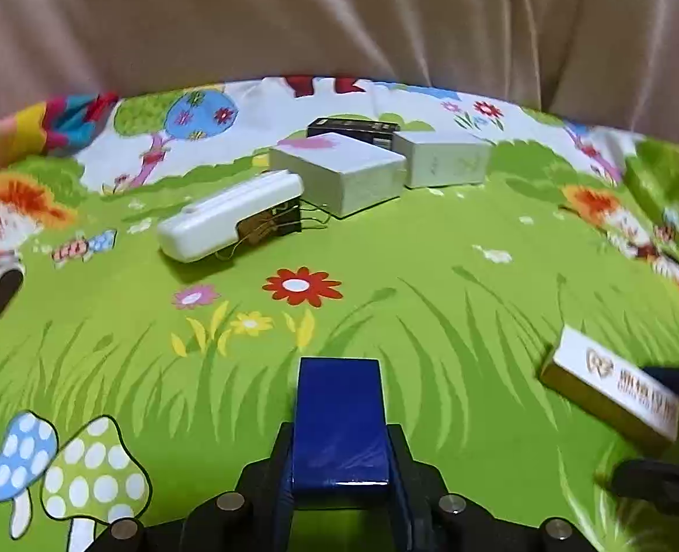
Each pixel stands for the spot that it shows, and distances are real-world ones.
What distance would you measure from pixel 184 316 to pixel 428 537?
0.154 meters

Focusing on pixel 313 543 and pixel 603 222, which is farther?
pixel 603 222

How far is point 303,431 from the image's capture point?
0.321 feet

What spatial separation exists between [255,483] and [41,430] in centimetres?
12.3

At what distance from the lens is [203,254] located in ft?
0.605

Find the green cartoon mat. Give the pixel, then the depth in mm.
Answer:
(403,298), 183 mm

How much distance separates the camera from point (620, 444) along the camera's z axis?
0.113 metres

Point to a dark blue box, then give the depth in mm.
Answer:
(339, 415), 102 mm

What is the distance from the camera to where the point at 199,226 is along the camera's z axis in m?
0.175

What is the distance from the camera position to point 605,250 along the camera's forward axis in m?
0.243

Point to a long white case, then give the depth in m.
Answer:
(234,214), 0.187 m

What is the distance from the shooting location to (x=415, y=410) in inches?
5.18

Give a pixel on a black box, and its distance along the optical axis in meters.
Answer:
[351, 126], 0.315 meters

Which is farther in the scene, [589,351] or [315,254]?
[315,254]

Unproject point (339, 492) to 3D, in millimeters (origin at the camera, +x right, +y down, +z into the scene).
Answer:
(0, 58, 85)

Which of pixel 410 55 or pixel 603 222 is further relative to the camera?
pixel 410 55

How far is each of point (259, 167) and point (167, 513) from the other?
0.994ft

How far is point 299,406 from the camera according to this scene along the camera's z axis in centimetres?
10.5

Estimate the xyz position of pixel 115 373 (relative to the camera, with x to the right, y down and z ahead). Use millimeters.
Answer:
(-105, 41, 142)

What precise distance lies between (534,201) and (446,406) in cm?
25.0

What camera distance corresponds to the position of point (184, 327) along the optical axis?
166 millimetres
